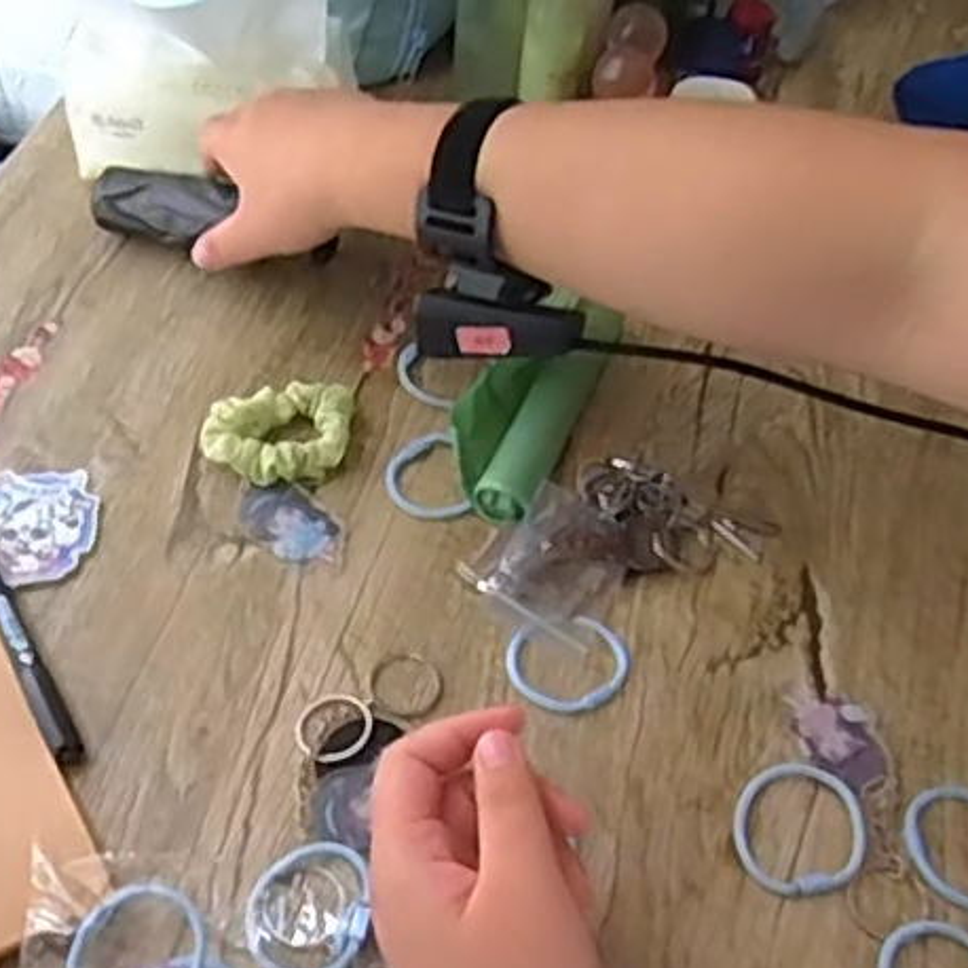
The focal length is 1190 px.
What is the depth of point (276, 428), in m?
0.534
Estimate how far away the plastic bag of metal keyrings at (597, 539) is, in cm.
52.0
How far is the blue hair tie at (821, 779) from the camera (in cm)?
44.7
